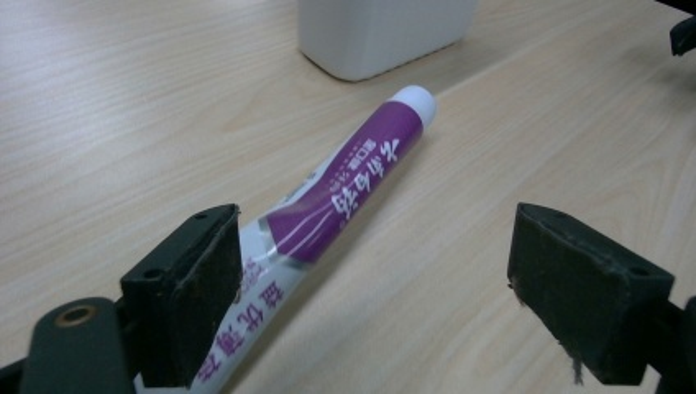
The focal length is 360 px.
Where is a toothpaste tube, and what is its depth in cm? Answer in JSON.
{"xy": [286, 238], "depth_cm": 13.6}
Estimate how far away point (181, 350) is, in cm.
6.5
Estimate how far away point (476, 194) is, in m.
0.197
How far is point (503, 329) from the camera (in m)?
0.149
